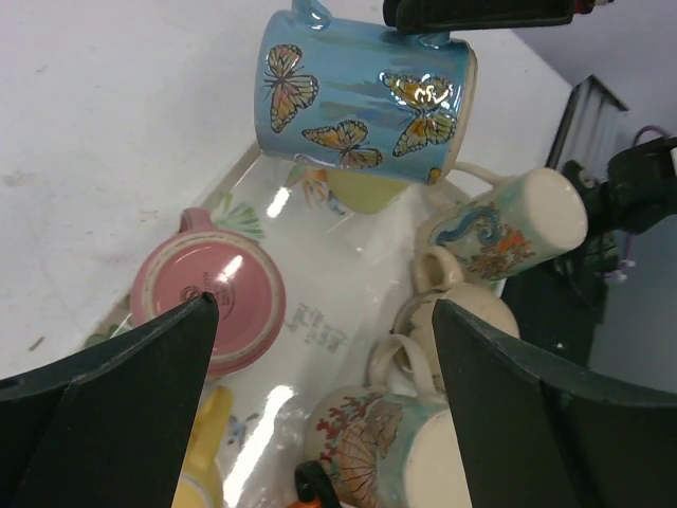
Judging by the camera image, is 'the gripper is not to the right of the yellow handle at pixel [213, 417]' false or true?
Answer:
false
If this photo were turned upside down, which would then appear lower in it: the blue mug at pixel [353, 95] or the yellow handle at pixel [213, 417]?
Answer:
the blue mug
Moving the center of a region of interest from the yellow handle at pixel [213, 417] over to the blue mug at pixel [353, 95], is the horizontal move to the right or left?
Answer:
right
